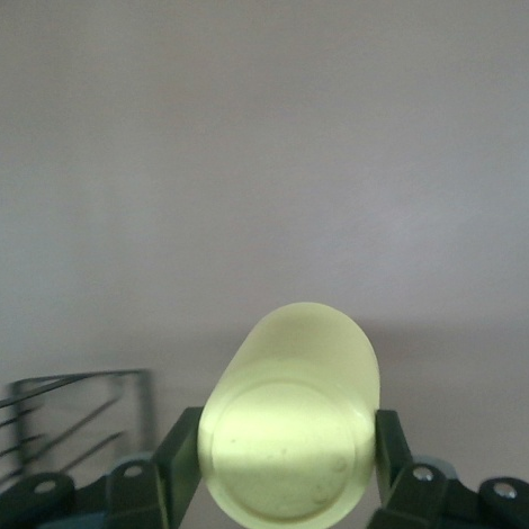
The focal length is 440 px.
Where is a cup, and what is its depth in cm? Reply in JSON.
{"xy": [297, 427], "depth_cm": 12.8}
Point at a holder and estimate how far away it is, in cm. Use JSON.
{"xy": [71, 411], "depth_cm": 39.8}
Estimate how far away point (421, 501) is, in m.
0.102
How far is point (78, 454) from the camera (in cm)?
39.7
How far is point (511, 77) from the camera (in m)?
0.357
